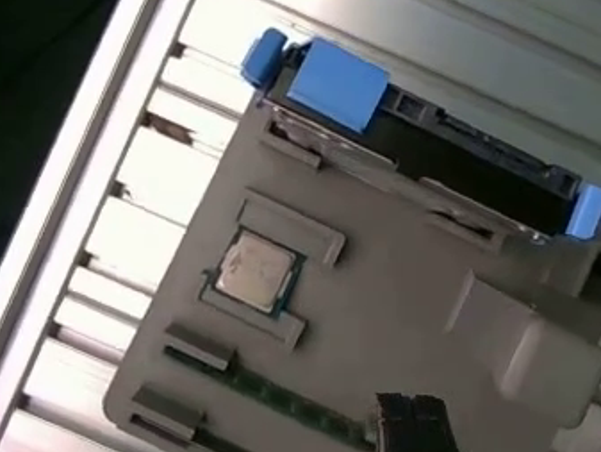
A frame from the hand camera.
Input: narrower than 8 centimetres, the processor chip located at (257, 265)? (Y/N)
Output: Y
